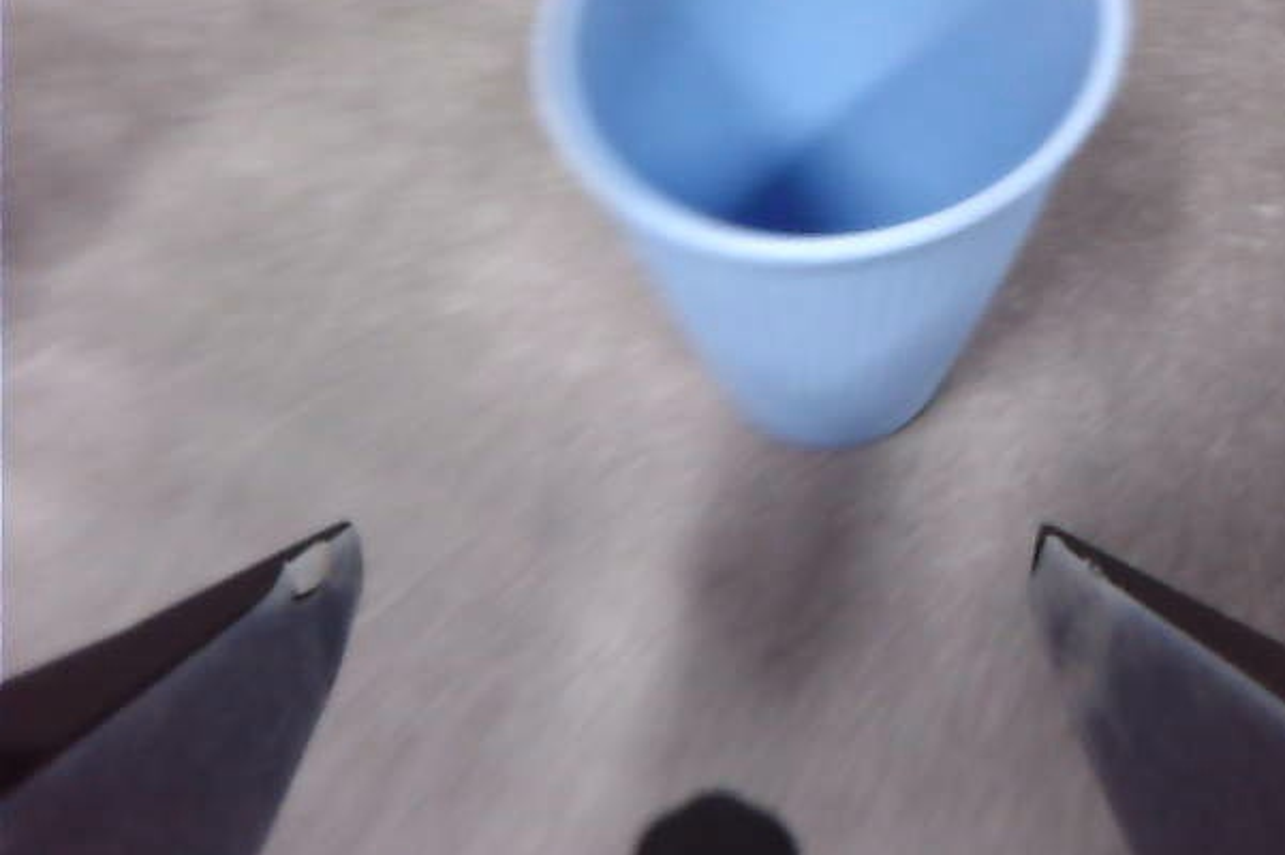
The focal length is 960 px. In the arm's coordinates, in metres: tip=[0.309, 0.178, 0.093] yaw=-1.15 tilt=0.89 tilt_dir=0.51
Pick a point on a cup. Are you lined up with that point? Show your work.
Cup: at (834, 174)
Going straight down, the gripper lands at: (737, 671)
Gap right in the picture: about 0.025 m
Gap up in the picture: about 0.098 m
Picture right, in the arm's axes = (cos(yaw), sin(yaw)) = (cos(-1.15), sin(-1.15)) = (0.408, -0.913)
Picture up, in the arm's axes = (-sin(yaw), cos(yaw)) = (0.913, 0.408)
Move = gap right * picture right + gap up * picture up = 0.025 * (0.408, -0.913) + 0.098 * (0.913, 0.408) = (0.100, 0.017) m
Goal = tip + move = (0.309, 0.178) + (0.100, 0.017) = (0.409, 0.195) m
Length of the move = sqrt(0.100^2 + 0.017^2) = 0.101 m
Lined up (within 0.02 m)? 0.101 >= 0.02, so no
